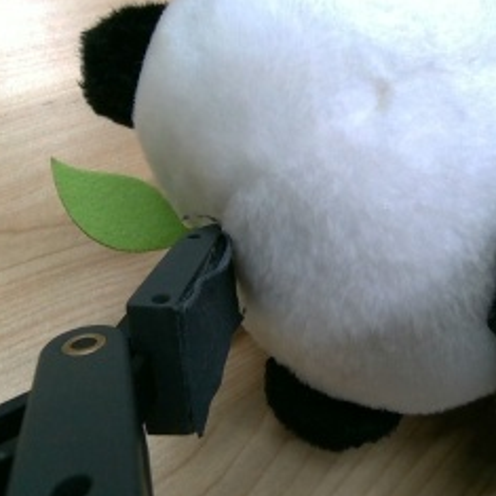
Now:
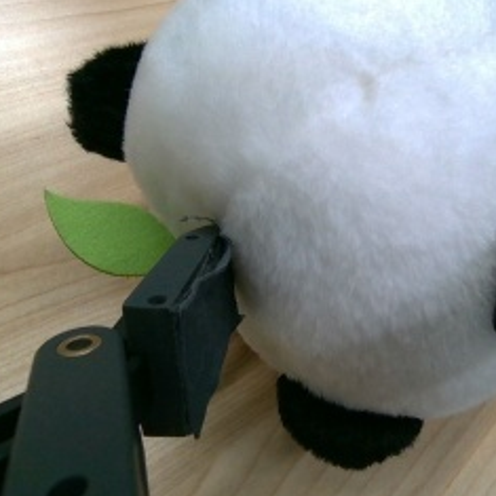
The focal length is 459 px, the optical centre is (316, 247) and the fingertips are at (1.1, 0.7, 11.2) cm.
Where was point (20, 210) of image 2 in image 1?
[31, 172]
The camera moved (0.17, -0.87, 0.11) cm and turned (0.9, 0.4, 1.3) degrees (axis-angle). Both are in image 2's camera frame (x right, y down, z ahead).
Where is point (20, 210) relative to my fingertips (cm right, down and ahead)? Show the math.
Same point in image 1: (31, 172)
Lens distortion: small
With the camera's turn undone = (31, 172) rotated by (-0.9, -0.4, -1.3) degrees = (26, 186)
Disparity in y = 186 - 210 = -24 px
Pixels from centre = 186 - 247 = -61 px
Depth = (focal length * move down - pixels from centre * move ahead) / disparity = (459 * (-0.87) - (-61) * 0.11) / (-24) = (-399.33 - (-6.71)) / (-24) = -392.62 / (-24) = 16.4 cm
Right of the camera = (x - centre x) * depth / focal length = (20 - 316) * 16.4 / 459 = -10.6 cm
Down from the camera = (y - centre y) * depth / focal length = (210 - 247) * 16.4 / 459 = -1.3 cm
From the fingertips = (right, down, depth) - fingertips = (-10.6, -1.3, 16.4) - (1.1, 0.7, 11.2) = (-11.7, -2.0, 5.2) cm
Would closing now pinch that exact spot? no
